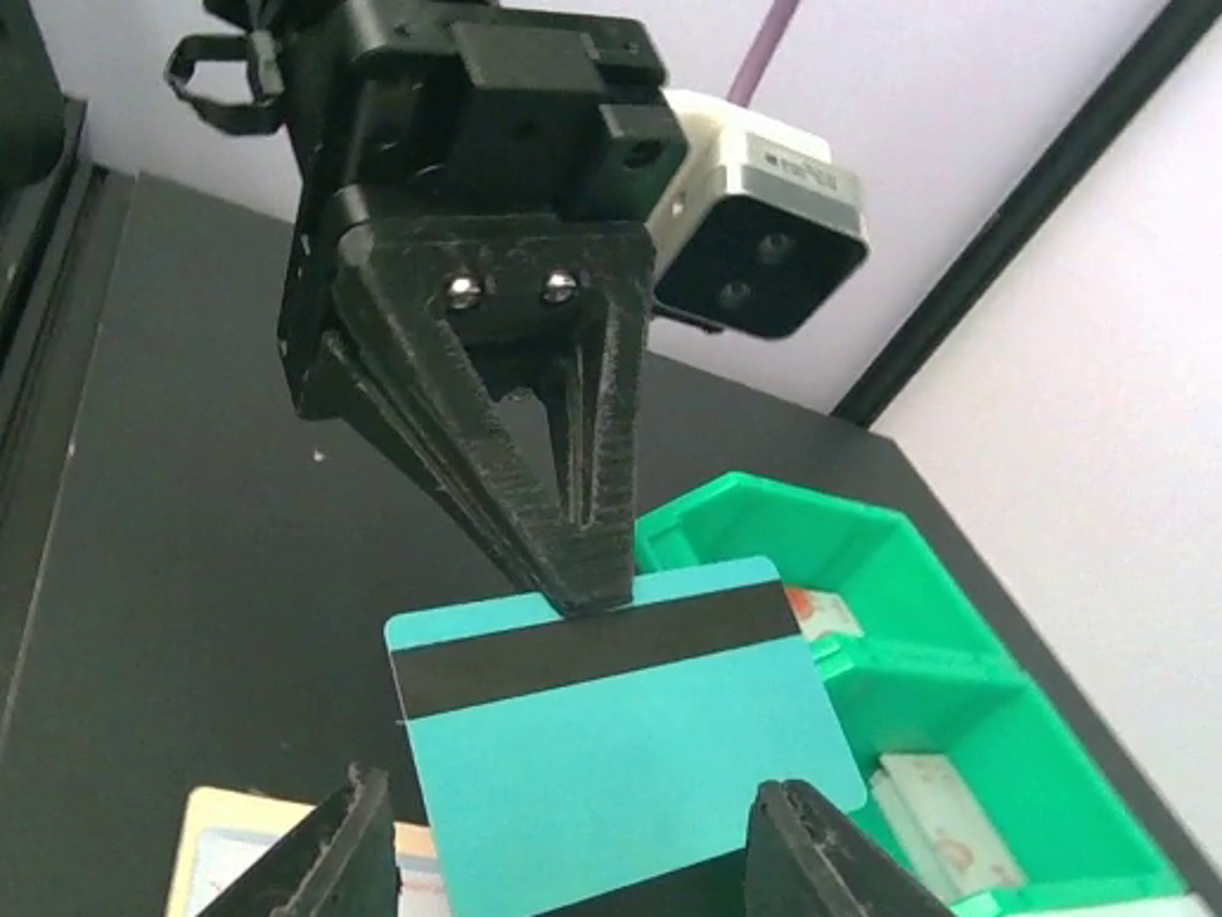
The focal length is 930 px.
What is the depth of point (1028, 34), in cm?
72.7
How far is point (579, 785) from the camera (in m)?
0.161
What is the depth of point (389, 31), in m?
0.157
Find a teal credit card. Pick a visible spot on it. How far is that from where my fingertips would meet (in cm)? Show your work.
Where the fingertips would meet: pixel (573, 832), depth ≈ 9.6 cm
Teal credit card: pixel (595, 754), depth ≈ 16.4 cm
Ahead = object depth - fingertip depth = 16.4 - 9.6 = 6.8 cm
Right of the fingertips ≈ 0.6 cm
Down from the fingertips ≈ 1.0 cm
Total distance = sqrt(ahead^2 + right^2 + down^2) = sqrt(6.8^2 + 0.6^2 + 1.0^2) = 6.9 cm
